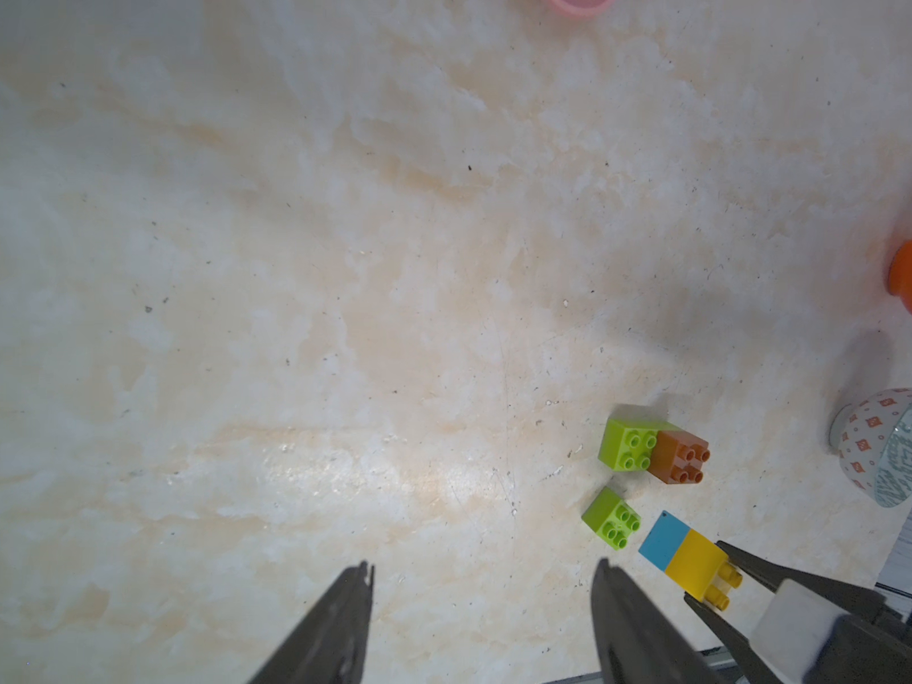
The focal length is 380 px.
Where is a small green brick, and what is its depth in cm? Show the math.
Pixel: (609, 516)
Edge pixels: (592, 501), (629, 535)
Size in pixels = √((629 − 592)² + (535 − 501)²) = 50 px
Physical size ≈ 3.7 cm
Distance from the camera = focal length × physical size / size in pixels = 380 × 3.7 / 50 = 28.1 cm
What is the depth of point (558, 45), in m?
0.207
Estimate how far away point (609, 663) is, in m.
0.081
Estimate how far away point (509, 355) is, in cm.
24.3
